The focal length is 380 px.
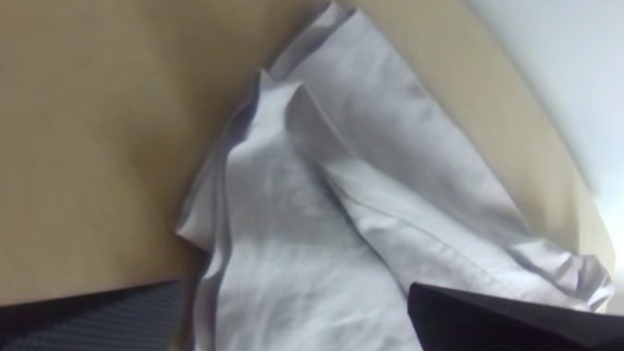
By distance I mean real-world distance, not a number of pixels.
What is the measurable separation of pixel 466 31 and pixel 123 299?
33.2cm

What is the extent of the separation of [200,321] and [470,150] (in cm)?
23.5

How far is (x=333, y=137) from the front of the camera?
0.677ft

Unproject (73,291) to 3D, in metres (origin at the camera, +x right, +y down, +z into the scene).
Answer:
(-0.105, 0.050, 0.139)

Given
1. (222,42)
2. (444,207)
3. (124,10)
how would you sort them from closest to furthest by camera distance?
(124,10) → (222,42) → (444,207)

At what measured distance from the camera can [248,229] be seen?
18.0cm

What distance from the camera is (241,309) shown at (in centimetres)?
18.0

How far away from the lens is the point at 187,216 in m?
0.167

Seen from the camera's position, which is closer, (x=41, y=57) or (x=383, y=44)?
(x=41, y=57)

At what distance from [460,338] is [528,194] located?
34.9cm

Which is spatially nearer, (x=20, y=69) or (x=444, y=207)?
(x=20, y=69)

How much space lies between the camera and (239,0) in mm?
188

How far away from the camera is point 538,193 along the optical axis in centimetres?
37.9

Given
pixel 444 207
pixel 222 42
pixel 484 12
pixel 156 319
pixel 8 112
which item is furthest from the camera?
pixel 484 12

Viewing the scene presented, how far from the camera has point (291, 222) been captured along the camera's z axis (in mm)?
193

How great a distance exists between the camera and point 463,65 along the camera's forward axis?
0.974 feet

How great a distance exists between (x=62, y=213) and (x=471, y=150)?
0.923ft

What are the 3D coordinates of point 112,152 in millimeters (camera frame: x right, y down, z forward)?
(-88, -11, 152)

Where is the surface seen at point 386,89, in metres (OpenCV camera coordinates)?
(0.048, -0.056, 0.239)

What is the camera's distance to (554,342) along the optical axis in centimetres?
4.8

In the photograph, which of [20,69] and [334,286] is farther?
[334,286]

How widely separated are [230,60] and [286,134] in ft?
0.157

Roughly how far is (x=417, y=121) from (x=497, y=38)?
31.7 cm
